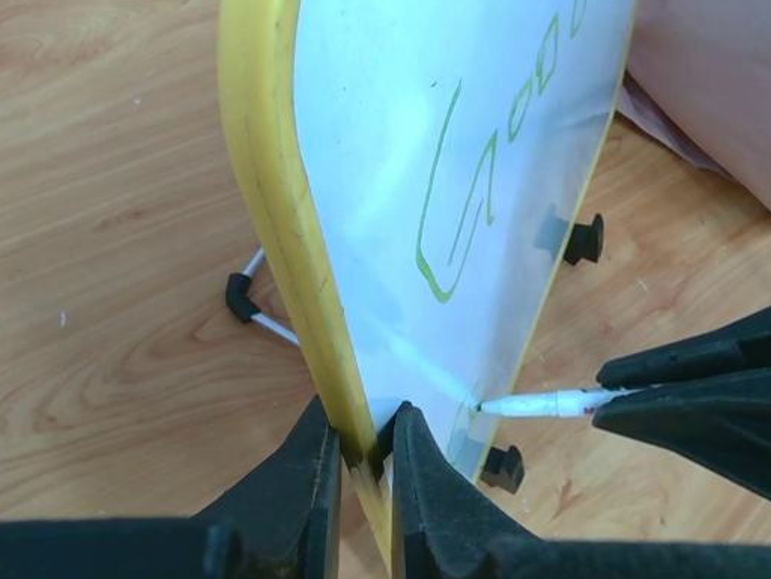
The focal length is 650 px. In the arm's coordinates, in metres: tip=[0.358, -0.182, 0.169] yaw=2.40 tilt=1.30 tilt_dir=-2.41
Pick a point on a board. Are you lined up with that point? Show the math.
Board: at (421, 81)
Going straight down, the gripper lands at: (366, 416)
Gap right in the picture ~ -0.012 m (measured in the arm's xy plane; from this camera angle, the point appears right of the landing spot)
Gap up in the picture ~ 0.039 m
Picture right, in the arm's axes = (cos(yaw), sin(yaw)) = (cos(2.40), sin(2.40)) = (-0.737, 0.675)
Picture up, in the arm's axes = (-sin(yaw), cos(yaw)) = (-0.675, -0.737)
Move = gap right * picture right + gap up * picture up = -0.012 * (-0.737, 0.675) + 0.039 * (-0.675, -0.737) = (-0.017, -0.037) m
Goal = tip + move = (0.358, -0.182) + (-0.017, -0.037) = (0.341, -0.219) m
Distance to move = sqrt((-0.017)**2 + (-0.037)**2) = 0.041 m
Lined up (within 0.02 m)? 0.041 >= 0.02, so no
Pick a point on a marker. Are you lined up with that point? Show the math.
Marker: at (571, 403)
Going straight down, the gripper lands at: (366, 416)
Gap right in the picture ~ 0.092 m
Gap up in the picture ~ 0.029 m
Picture right, in the arm's axes = (cos(yaw), sin(yaw)) = (cos(2.40), sin(2.40)) = (-0.737, 0.675)
Picture up, in the arm's axes = (-sin(yaw), cos(yaw)) = (-0.675, -0.737)
Move = gap right * picture right + gap up * picture up = 0.092 * (-0.737, 0.675) + 0.029 * (-0.675, -0.737) = (-0.087, 0.041) m
Goal = tip + move = (0.358, -0.182) + (-0.087, 0.041) = (0.271, -0.141) m
Distance to move = sqrt((-0.087)**2 + 0.041**2) = 0.096 m
Lined up (within 0.02 m)? 0.096 >= 0.02, so no
